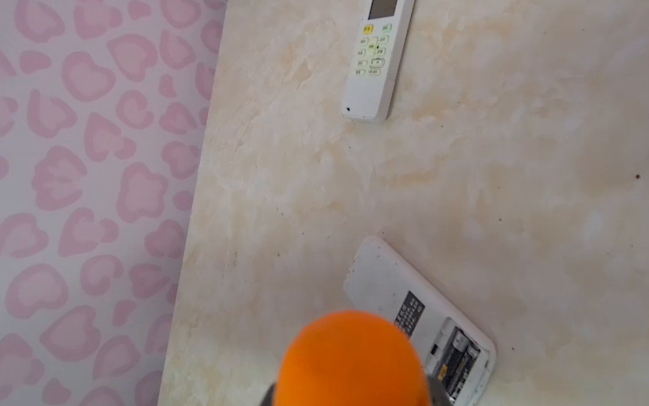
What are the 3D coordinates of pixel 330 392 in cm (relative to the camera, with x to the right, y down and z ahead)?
(0.1, 2.8, 7.3)

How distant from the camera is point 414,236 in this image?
0.337m

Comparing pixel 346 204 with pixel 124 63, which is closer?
pixel 346 204

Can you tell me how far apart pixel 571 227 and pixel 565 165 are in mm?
35

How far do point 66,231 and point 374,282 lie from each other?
536mm

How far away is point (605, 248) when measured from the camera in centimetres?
23.0

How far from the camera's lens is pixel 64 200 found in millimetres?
673

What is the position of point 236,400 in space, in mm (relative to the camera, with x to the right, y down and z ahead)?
(-92, 196, 502)

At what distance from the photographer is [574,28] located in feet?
0.843

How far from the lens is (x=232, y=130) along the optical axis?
0.627 meters

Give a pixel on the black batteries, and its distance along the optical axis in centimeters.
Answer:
[459, 361], 27.6 centimeters

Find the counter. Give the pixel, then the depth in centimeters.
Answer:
(608, 103), 23.7 centimeters

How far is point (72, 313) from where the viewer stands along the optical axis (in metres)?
0.682

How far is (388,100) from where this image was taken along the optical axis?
37.1 centimetres

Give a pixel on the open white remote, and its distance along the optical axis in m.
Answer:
[388,286], 0.326 m

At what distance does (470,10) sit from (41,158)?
24.44 inches

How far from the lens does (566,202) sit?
249mm

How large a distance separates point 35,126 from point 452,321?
2.102 feet

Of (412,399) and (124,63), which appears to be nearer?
(412,399)

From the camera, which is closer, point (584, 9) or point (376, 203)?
point (584, 9)
